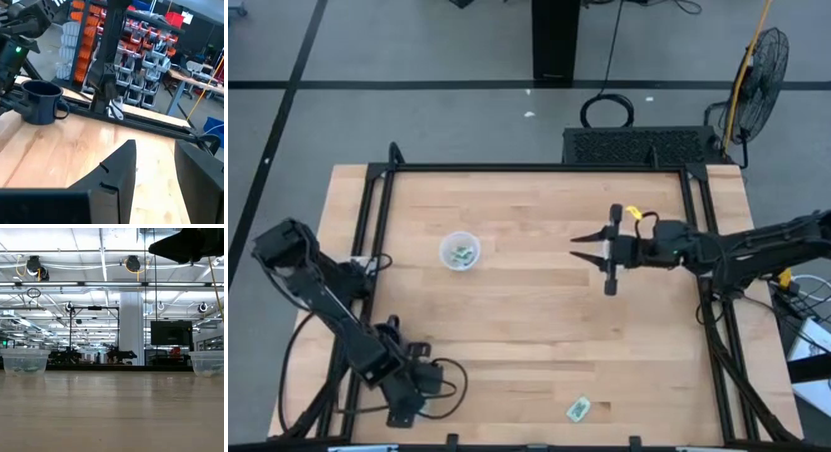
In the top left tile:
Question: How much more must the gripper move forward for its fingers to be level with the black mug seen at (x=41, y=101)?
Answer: 36.7 centimetres forward.

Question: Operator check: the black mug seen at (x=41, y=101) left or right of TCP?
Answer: The answer is left.

